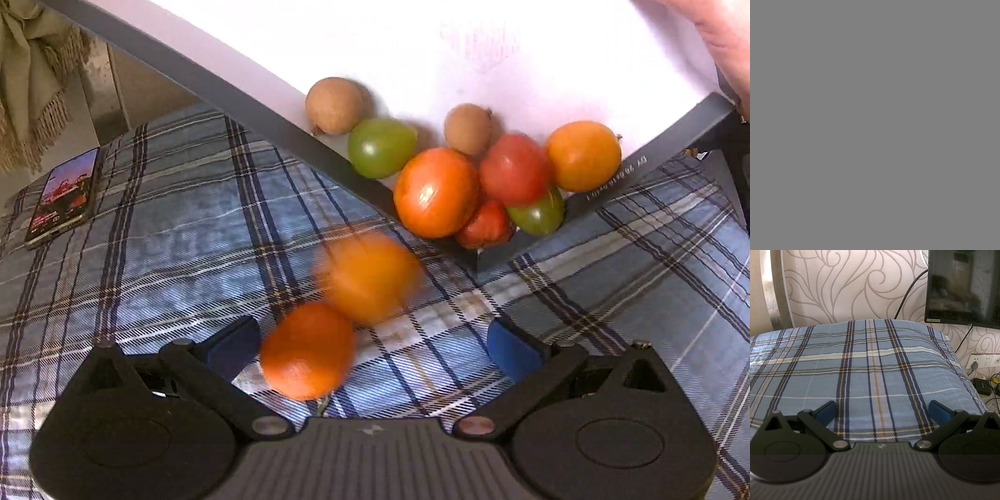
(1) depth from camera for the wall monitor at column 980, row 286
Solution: 10.9 inches.
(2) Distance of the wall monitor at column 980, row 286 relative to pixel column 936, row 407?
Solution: 16.4 inches.
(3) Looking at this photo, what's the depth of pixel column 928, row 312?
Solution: 14.0 inches.
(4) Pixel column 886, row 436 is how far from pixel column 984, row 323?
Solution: 19.4 inches.
